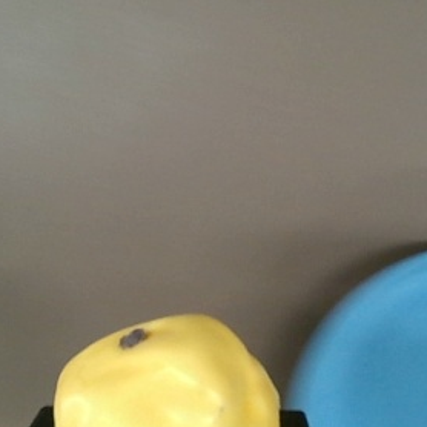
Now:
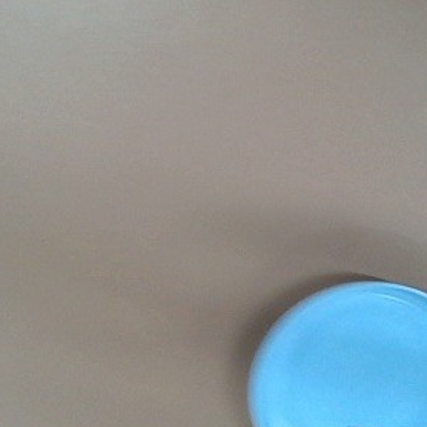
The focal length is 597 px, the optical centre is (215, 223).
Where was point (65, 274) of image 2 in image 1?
out of view
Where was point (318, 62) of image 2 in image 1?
out of view
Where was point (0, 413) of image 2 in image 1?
out of view
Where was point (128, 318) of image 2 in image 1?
hidden
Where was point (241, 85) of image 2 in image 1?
out of view
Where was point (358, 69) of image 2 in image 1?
out of view
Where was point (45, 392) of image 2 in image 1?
out of view
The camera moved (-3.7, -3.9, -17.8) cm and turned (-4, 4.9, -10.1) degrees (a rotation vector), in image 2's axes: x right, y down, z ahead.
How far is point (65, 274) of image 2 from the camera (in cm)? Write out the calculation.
In image 1: out of view, so can't triangulate
Depth: about 51.6 cm
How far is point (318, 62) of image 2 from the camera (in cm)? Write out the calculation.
In image 1: out of view, so can't triangulate
Depth: about 47.7 cm
